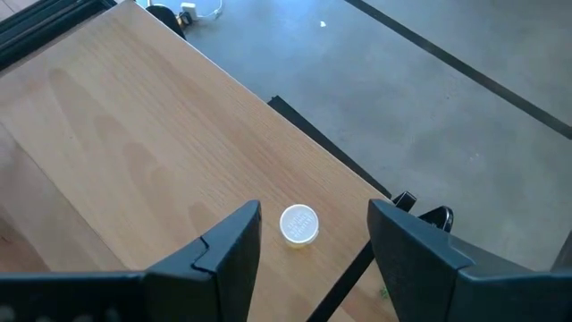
Confirm or deny: the white cap at (298,218) is wider than 2 in. Return a boolean. Answer: false
How far does the white cap at (298,218) lie from the point of view of this shot? I need it in inches. Answer: roughly 7.7 in
